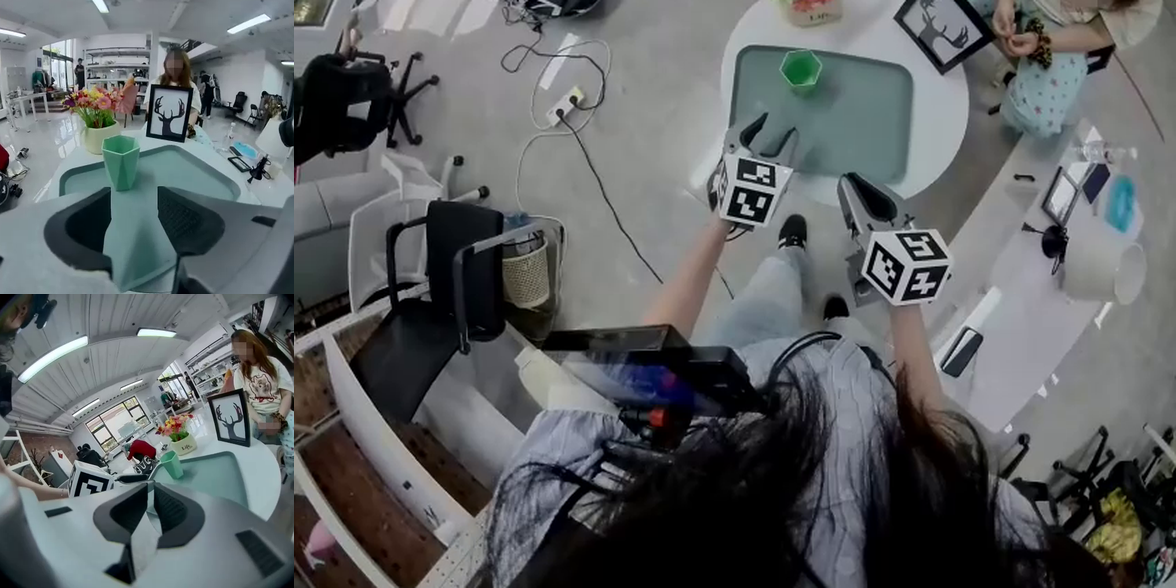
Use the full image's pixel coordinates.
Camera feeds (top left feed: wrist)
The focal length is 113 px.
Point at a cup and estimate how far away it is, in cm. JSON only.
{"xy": [120, 161], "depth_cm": 17.2}
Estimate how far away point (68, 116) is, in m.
3.025
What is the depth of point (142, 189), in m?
0.215
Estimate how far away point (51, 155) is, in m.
1.360
